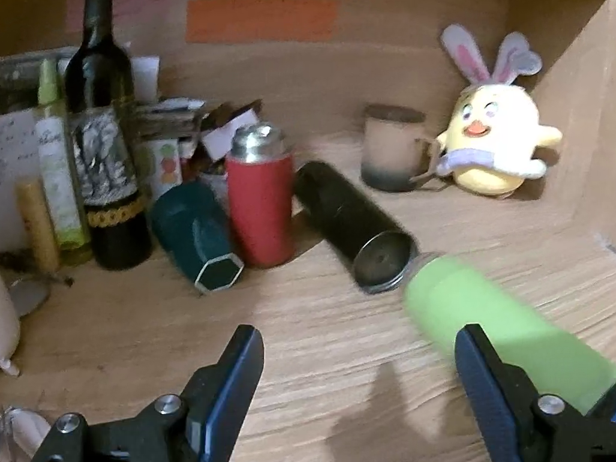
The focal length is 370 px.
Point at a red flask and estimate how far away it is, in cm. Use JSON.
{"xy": [259, 204], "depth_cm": 31.0}
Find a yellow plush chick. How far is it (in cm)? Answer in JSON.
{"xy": [493, 138], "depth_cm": 49.0}
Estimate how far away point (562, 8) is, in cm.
42.7
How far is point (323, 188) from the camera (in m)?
0.386
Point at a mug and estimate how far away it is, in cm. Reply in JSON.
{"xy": [391, 147], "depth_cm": 49.7}
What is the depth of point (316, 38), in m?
0.462
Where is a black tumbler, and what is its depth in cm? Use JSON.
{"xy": [355, 234], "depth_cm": 31.1}
